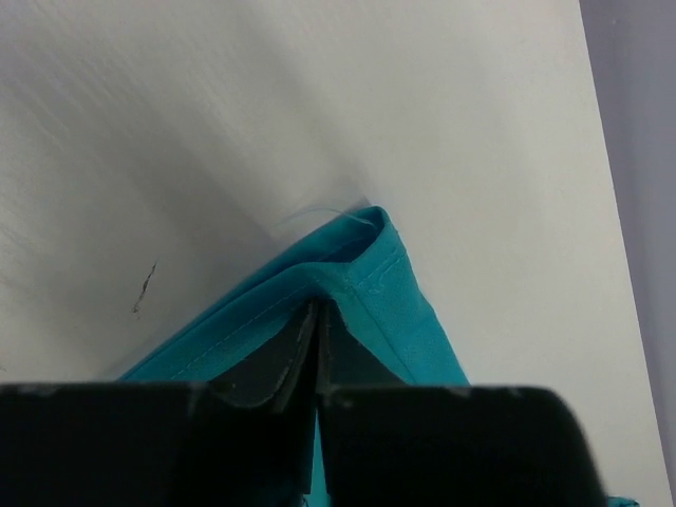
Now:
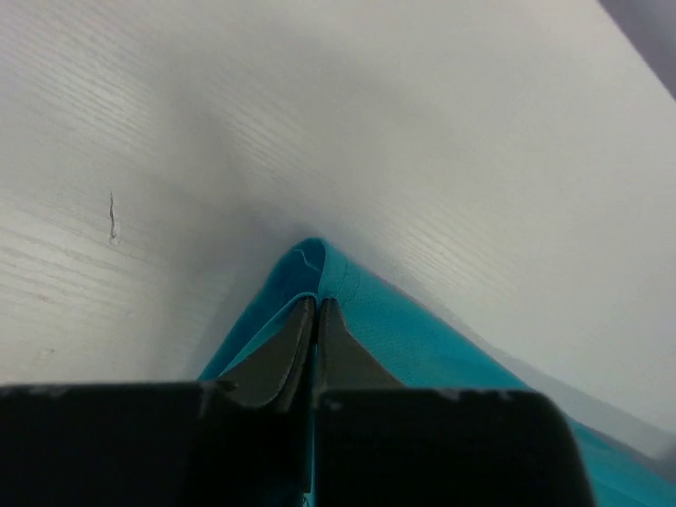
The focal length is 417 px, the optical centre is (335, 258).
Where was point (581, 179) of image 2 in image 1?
[556, 342]
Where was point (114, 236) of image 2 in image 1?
[136, 310]
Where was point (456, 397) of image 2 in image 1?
on the gripper
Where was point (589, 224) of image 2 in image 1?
[548, 381]
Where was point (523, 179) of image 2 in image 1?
[519, 334]
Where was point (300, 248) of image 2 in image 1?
hidden
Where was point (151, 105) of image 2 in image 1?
[243, 181]
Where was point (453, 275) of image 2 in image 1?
hidden
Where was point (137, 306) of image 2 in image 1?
hidden
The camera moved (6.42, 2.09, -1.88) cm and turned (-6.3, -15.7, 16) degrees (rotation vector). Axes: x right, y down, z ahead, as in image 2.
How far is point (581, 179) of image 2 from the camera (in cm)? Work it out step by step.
Same point in image 1: (556, 342)
Lens distortion: small
With the camera's turn undone = (556, 342) rotated by (6.3, 15.7, -16) degrees = (741, 213)
Shift in x = 741 − 581 = 160 px
Pixels from centre = 741 − 335 = 406 px
Depth = (focal length × move right − pixels from centre × move ahead) / shift = (417 × 6.42 − 406 × (-1.88)) / 160 = (2677.14 − (-763.28)) / 160 = 3440.42 / 160 = 21.5 cm
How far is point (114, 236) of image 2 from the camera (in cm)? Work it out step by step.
Same point in image 1: (136, 310)
Lens distortion: small
With the camera's turn undone = (136, 310) rotated by (6.3, 15.7, -16) degrees = (277, 295)
Shift in x = 277 − 114 = 163 px
Pixels from centre = 277 − 335 = -58 px
Depth = (focal length × move right − pixels from centre × move ahead) / shift = (417 × 6.42 − (-58) × (-1.88)) / 163 = (2677.14 − 109.04) / 163 = 2568.1 / 163 = 15.8 cm
